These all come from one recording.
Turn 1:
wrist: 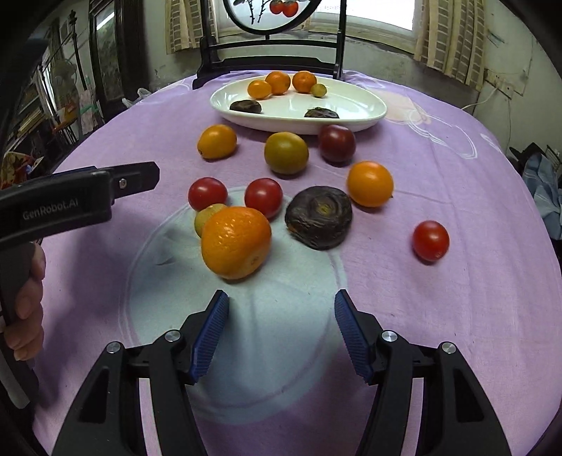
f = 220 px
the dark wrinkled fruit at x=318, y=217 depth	135 millimetres
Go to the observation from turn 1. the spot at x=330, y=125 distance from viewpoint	186 millimetres
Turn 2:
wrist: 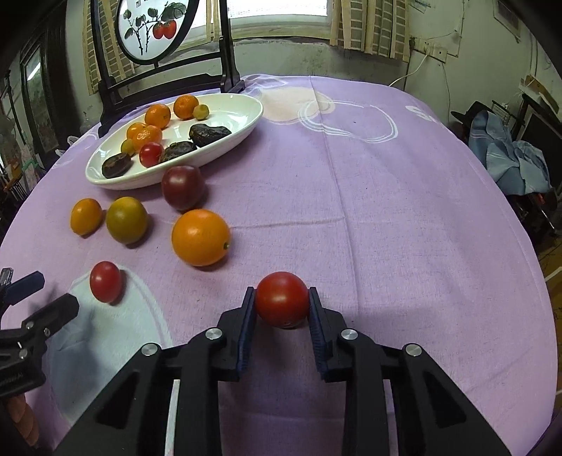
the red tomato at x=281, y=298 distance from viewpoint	103 millimetres
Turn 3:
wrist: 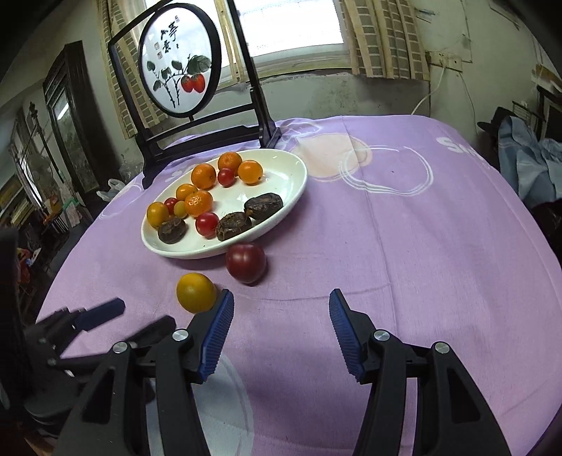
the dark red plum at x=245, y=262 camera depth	191 millimetres
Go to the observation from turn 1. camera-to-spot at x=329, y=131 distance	183 millimetres
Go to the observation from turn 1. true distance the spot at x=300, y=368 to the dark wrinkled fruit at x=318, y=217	90 millimetres
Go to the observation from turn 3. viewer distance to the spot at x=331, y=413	111 millimetres
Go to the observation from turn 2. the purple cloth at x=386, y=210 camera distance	166 millimetres
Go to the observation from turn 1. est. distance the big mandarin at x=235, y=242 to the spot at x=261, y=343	57 millimetres
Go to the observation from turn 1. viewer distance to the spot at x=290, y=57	370 millimetres
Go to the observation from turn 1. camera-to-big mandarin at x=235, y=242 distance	107 millimetres
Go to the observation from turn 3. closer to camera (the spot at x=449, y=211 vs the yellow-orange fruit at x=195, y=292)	the yellow-orange fruit at x=195, y=292
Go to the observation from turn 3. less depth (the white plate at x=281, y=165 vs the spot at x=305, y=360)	the spot at x=305, y=360
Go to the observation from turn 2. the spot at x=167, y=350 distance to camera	69 millimetres
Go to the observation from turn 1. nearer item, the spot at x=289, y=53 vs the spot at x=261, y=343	the spot at x=261, y=343
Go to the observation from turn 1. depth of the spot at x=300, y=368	100 millimetres
